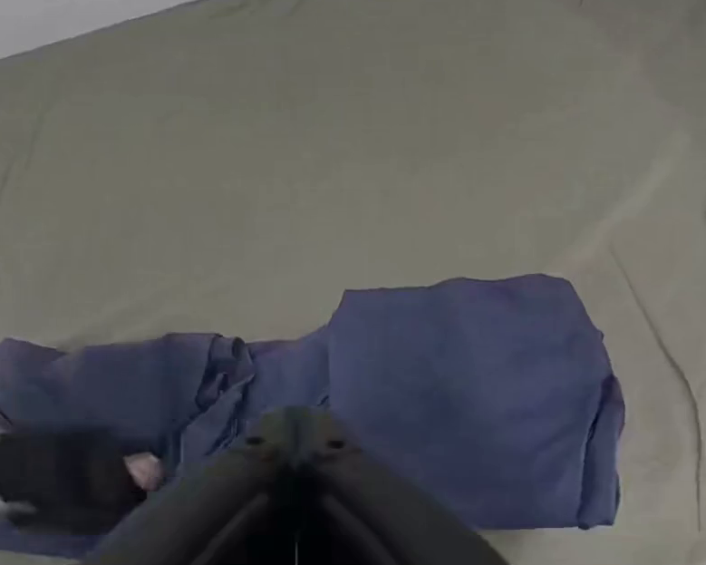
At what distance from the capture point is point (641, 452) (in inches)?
11.16

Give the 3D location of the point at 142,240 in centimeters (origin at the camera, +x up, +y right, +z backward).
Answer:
(3.5, -19.5, -45.2)

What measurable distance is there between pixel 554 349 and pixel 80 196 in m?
0.493

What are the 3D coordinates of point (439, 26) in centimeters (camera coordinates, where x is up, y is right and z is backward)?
(37.2, 13.5, -69.3)

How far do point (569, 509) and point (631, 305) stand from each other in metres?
0.183

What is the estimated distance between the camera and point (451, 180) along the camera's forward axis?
459 mm

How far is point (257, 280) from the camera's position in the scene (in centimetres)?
40.7

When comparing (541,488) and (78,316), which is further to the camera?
(78,316)

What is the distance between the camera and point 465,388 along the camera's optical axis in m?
0.270

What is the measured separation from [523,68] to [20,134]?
722mm

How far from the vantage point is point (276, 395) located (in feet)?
0.994

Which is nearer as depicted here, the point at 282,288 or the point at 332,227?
the point at 282,288

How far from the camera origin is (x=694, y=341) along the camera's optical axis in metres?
0.323

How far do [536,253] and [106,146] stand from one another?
1.679 ft

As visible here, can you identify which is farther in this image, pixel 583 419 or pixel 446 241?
pixel 446 241

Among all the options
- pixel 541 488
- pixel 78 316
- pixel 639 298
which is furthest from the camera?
pixel 78 316

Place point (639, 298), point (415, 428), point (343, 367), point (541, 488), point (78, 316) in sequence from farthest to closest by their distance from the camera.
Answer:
point (78, 316)
point (639, 298)
point (343, 367)
point (415, 428)
point (541, 488)

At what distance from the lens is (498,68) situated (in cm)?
58.4

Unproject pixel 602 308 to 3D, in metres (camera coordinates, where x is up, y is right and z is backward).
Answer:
(-0.024, 0.182, -0.353)

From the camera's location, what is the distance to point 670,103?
1.596 feet

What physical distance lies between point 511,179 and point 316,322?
222 millimetres

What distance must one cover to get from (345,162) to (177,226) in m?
0.175

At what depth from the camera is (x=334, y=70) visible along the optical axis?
63.5cm
